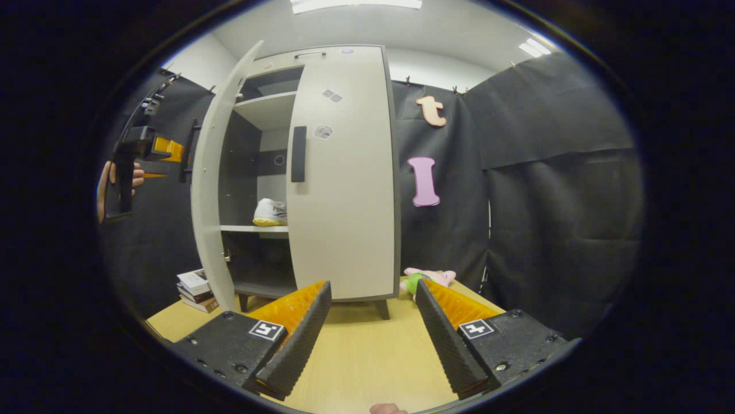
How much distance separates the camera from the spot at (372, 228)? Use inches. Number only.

16.8

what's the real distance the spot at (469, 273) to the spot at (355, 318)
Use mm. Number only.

881

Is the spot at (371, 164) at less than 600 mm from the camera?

Yep.

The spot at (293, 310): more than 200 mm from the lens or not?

Nope.

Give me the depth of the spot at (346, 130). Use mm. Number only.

399

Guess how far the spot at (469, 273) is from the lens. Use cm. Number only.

100.8

